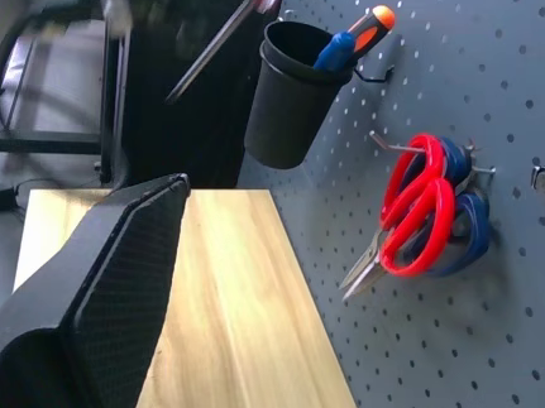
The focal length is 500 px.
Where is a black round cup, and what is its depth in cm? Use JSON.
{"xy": [293, 97], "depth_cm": 41.8}
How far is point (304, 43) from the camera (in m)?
0.451
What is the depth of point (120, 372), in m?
0.072
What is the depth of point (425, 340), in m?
0.357
